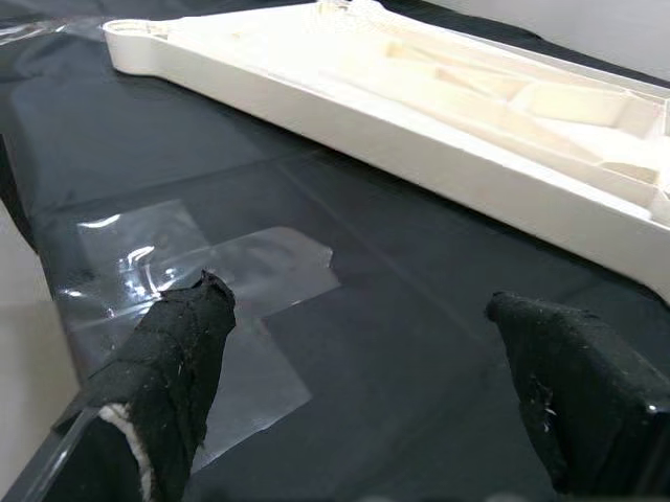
The camera's distance to point (156, 473) comes out to 6.4 cm.
The actual distance between point (156, 473) and point (434, 419) is close to 10.6 cm.
Point (403, 310) lies at roughly 18.7 cm from the camera.
The direct distance between point (18, 76) and point (597, 133) works out to 48.3 cm.
Of point (434, 419) and point (597, 133), the one with the larger depth is point (597, 133).
The range from the camera to point (170, 188) is 23.8 cm.
Point (601, 94) lies at roughly 37.0 cm from the camera.
Going straight from point (170, 188) to point (403, 310) covers 14.7 cm.
